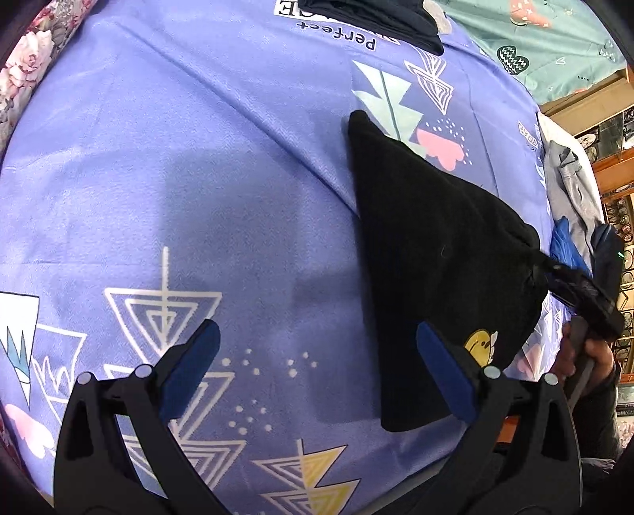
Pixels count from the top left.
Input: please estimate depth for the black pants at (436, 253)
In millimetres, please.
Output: 170 mm or so.
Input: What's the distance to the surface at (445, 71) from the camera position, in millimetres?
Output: About 268 mm.
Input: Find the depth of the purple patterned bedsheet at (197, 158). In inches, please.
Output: Around 6.0 in.
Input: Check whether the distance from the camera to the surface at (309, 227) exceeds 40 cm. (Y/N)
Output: N.
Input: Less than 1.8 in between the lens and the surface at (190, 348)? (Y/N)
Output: N.
